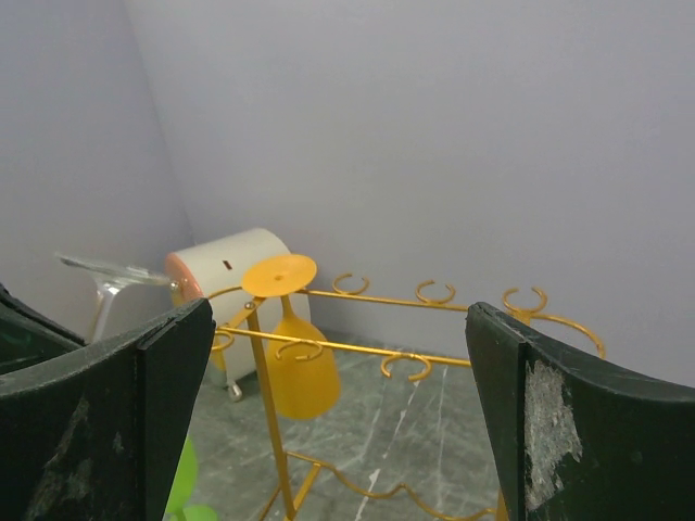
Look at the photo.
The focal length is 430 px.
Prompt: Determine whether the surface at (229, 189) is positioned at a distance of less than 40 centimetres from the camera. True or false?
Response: False.

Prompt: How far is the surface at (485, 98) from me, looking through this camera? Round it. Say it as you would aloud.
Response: Fifty-eight centimetres.

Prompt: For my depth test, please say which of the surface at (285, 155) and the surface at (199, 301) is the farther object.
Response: The surface at (285, 155).

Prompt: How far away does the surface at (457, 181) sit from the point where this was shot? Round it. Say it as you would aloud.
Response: Sixty-five centimetres.

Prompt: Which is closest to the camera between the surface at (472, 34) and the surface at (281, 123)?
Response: The surface at (472, 34).

